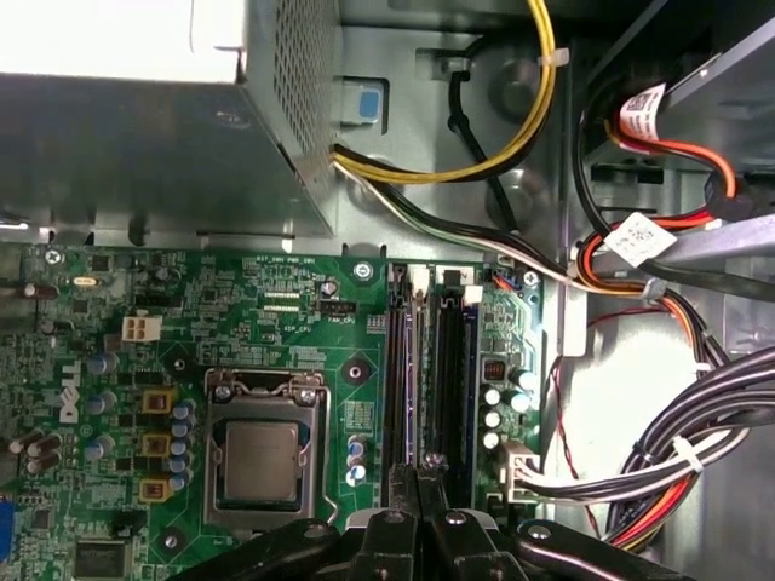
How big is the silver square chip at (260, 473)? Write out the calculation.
Actual size ≈ 3.3 cm
Edges: (259, 502), (262, 423)
Apparent size = √((262 - 259)² + (502 - 423)²) = 79 px
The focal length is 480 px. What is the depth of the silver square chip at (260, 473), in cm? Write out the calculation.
Distance = focal length × actual size / apparent size = 480 × 3.3 / 79 = 20.1 cm
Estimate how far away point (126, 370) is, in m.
0.20
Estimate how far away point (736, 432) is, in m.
0.15
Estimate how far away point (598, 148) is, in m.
0.20
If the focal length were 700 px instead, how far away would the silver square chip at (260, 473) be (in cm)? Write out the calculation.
Distance = focal length × actual size / apparent size = 700 × 3.3 / 79 = 29.2 cm
